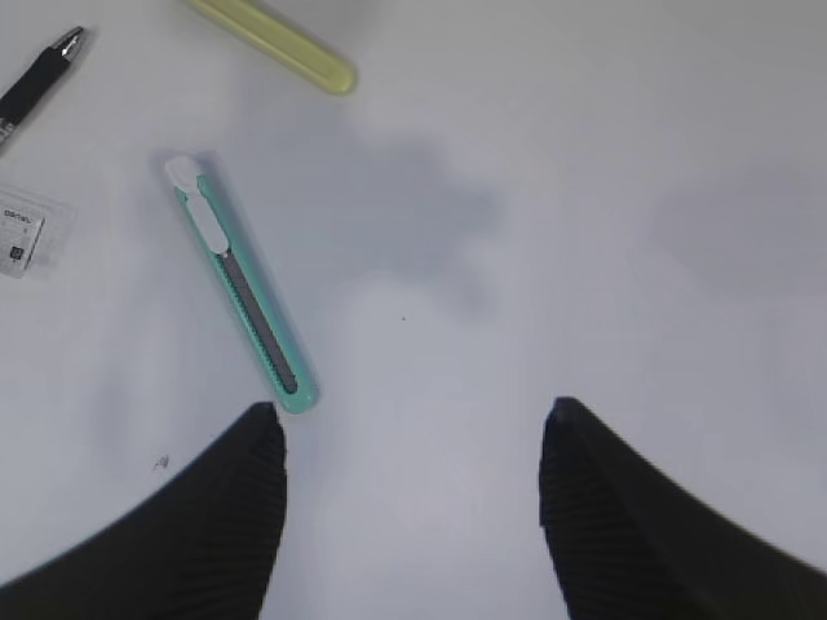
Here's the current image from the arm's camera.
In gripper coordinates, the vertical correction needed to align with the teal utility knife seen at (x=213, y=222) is 2.0 centimeters down.
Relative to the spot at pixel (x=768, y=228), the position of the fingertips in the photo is lower.
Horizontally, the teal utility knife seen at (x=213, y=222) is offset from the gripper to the left.
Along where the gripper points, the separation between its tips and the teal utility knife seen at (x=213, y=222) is 17.5 centimeters.
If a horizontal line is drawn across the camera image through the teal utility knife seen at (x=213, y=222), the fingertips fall below it.
